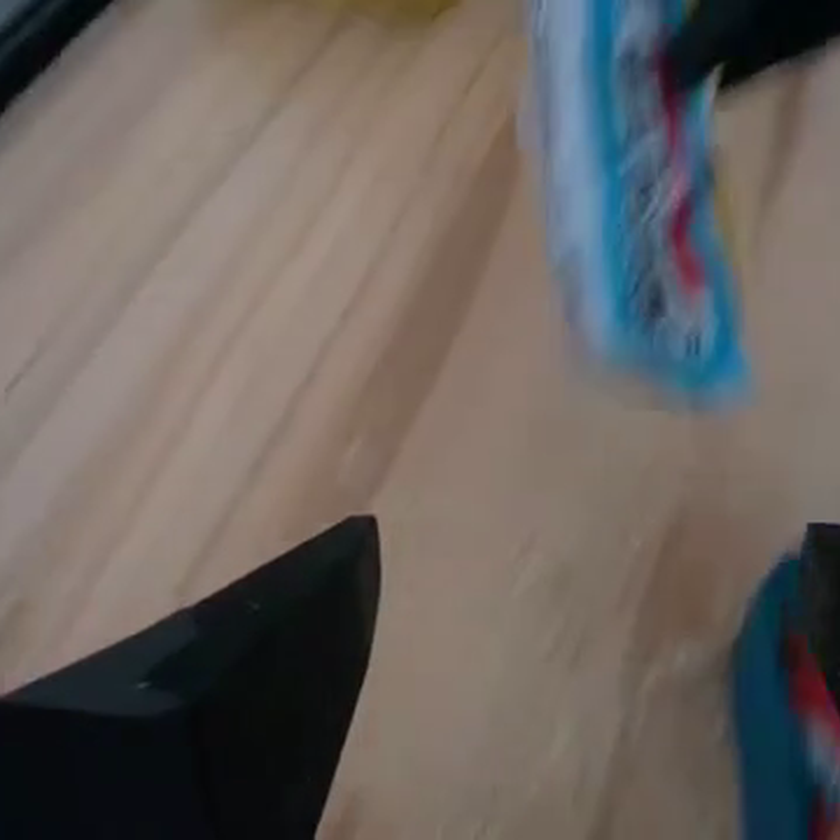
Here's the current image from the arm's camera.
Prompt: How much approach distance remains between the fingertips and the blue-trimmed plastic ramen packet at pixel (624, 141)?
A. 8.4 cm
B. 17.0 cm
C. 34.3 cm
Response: A.

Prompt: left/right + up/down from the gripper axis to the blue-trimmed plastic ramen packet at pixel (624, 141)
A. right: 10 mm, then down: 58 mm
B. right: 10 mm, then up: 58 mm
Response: B.

